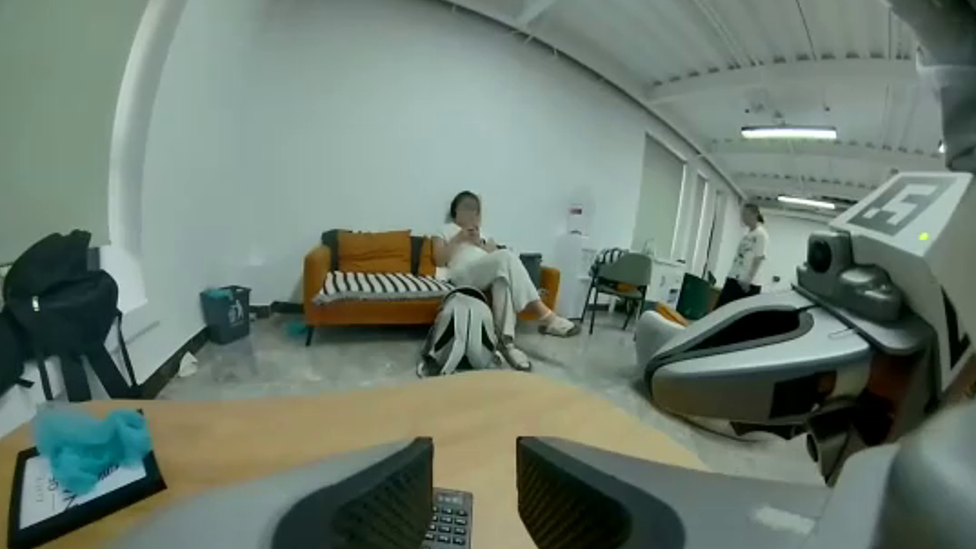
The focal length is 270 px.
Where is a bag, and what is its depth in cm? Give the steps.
Pixel: (462, 337)
Edge pixels: (431, 331), (495, 331)
Size in the image = 495 - 431 = 64 px
Physical size ≈ 33.5 cm
Distance from the camera = focal length * physical size / size in the image = 270 * 33.5 / 64 = 141.3 cm
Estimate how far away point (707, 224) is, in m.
4.008
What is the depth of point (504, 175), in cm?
226.8
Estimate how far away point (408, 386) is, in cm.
44.1
